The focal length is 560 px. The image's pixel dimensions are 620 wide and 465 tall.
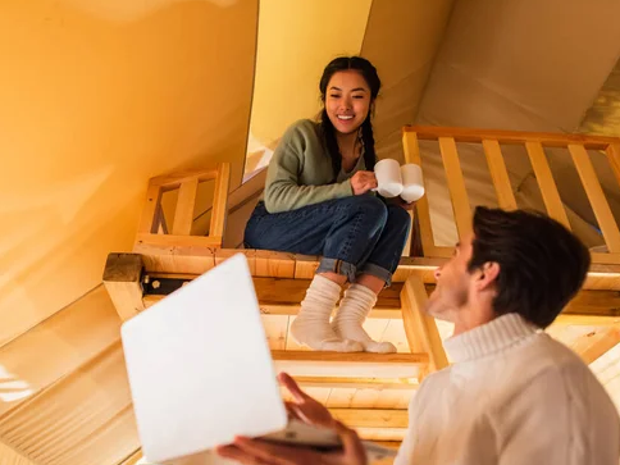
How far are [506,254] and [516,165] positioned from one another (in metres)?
2.41

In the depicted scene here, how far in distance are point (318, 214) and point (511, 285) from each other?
2.65 feet

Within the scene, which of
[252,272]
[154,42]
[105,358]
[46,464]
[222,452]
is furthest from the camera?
[46,464]

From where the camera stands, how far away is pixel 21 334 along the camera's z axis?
6.26ft

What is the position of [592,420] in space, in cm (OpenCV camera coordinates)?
(33, 22, 66)

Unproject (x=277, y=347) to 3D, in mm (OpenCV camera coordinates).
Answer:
(-142, 500, 2408)

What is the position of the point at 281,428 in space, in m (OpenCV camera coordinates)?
(-0.03, 0.22, 0.64)

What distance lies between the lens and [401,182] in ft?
5.27

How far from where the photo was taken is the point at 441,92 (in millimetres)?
3201

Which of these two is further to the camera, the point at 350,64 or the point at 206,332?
the point at 350,64

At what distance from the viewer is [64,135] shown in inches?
56.6

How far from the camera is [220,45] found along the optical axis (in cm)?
181

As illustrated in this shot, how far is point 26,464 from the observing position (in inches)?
103

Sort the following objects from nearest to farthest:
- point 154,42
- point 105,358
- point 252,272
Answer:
point 154,42 < point 252,272 < point 105,358

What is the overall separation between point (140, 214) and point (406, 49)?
1.59 meters

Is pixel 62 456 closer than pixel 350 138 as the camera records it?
No

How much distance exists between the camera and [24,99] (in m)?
1.27

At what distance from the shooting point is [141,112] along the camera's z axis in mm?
1651

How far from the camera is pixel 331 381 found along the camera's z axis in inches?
87.0

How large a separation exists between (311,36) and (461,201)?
3.37ft

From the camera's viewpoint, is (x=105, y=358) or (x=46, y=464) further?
(x=46, y=464)

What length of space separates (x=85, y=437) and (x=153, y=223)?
5.38 feet

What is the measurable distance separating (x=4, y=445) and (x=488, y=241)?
7.85 ft
